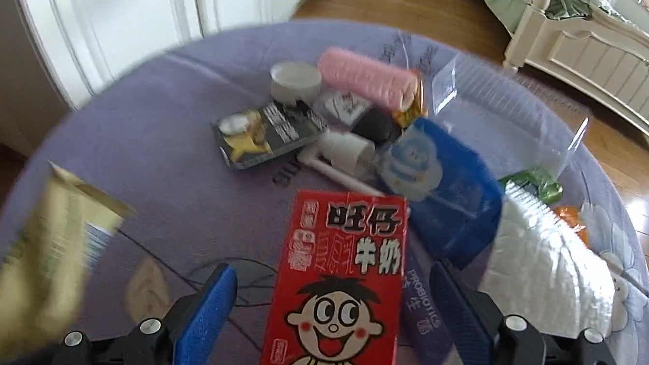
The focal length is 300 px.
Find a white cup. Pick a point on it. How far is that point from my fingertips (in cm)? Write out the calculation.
Where the fingertips would meet: pixel (336, 272), depth ≈ 12.9 cm
White cup: pixel (294, 82), depth ≈ 18.8 cm
Forward = object depth − fingertip depth = 18.8 − 12.9 = 5.9 cm
Right of the fingertips ≈ -2.7 cm
Down from the fingertips ≈ -10.9 cm
Total distance = √(forward² + right² + down²) = √(5.9² + (-2.7)² + (-10.9)²) = 12.7 cm
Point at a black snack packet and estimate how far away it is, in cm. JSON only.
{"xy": [268, 137], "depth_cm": 17.0}
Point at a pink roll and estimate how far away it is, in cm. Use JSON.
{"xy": [364, 79], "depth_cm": 18.9}
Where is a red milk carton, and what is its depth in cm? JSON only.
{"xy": [340, 291], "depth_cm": 10.3}
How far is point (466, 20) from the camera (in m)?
1.587
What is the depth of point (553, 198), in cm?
15.7
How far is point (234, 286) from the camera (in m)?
0.109
